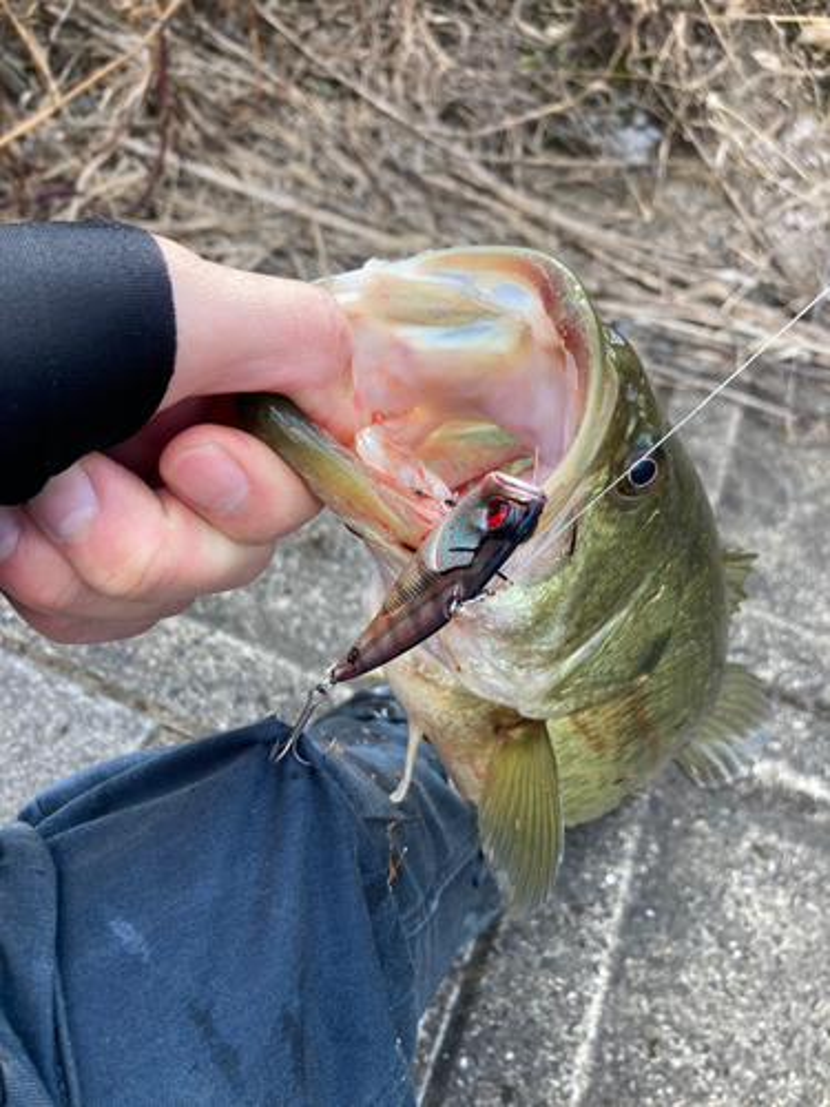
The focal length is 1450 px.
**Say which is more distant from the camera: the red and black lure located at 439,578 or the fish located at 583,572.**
the fish

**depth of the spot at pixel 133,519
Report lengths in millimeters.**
369 millimeters

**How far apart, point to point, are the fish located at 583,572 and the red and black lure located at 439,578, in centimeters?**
8.1 centimeters

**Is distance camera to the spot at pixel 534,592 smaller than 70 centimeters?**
yes

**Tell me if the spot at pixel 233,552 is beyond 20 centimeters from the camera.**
yes

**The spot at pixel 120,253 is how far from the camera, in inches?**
13.3 inches

